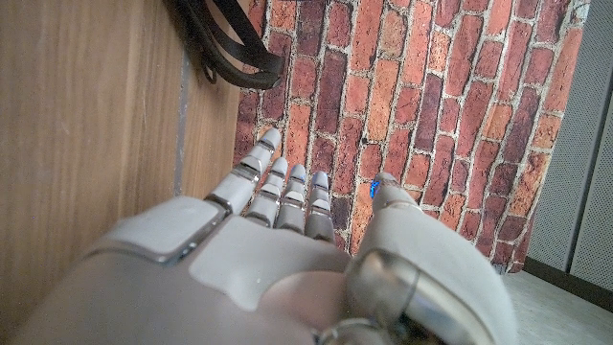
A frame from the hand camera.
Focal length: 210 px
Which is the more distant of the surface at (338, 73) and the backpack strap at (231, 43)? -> I'd go with the surface at (338, 73).
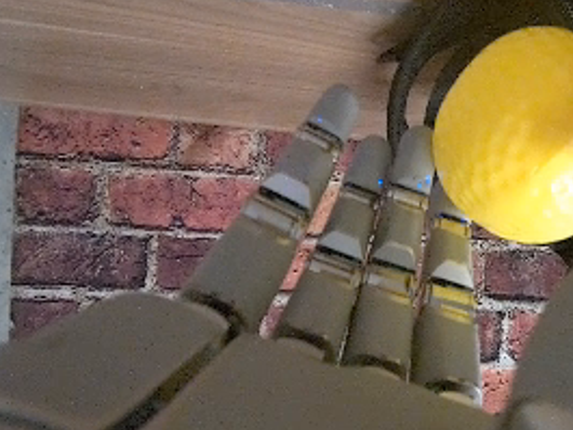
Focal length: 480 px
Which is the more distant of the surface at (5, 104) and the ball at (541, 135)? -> I'd go with the surface at (5, 104).
